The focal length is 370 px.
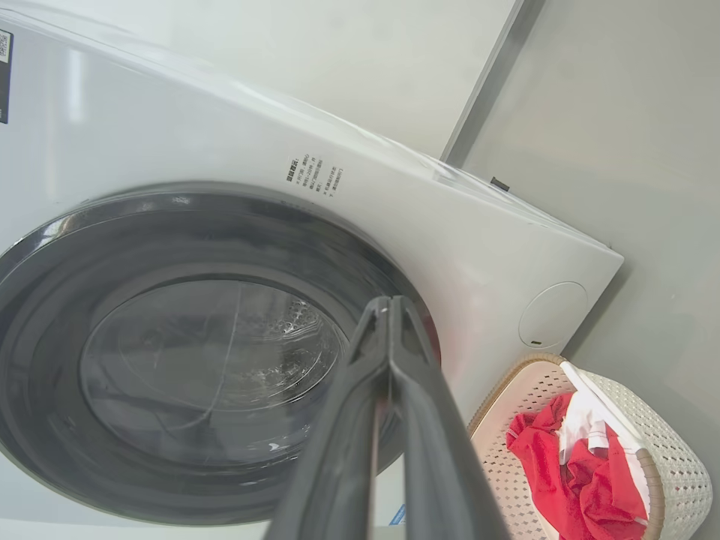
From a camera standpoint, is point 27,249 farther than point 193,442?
No

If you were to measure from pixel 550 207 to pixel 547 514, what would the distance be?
1.625 feet

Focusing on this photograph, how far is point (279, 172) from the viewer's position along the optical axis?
1.145 feet

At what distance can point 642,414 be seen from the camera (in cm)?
33.9

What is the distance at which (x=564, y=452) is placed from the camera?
15.59 inches

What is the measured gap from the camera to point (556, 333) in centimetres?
47.4

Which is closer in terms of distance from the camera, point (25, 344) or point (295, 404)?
point (25, 344)

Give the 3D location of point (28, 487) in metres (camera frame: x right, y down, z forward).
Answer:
(-0.408, 0.268, 0.467)

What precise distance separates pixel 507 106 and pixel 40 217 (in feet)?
2.993

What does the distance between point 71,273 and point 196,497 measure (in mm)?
341

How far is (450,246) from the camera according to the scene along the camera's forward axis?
40.2cm

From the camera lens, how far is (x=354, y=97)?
85.1cm

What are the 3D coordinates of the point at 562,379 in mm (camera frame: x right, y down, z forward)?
(244, 132, 415)

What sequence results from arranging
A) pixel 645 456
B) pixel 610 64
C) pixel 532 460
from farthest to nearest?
1. pixel 610 64
2. pixel 532 460
3. pixel 645 456

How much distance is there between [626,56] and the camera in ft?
1.862

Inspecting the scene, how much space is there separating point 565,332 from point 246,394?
441mm

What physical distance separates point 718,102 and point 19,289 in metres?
0.756

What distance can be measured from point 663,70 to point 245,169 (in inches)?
23.18

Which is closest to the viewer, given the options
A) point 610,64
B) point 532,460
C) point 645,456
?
point 645,456

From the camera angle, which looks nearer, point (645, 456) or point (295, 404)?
point (645, 456)

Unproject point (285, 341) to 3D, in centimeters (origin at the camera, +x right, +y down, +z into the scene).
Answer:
(-9.2, 8.9, 47.0)

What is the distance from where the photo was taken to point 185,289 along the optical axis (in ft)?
1.320

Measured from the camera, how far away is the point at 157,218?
335 mm
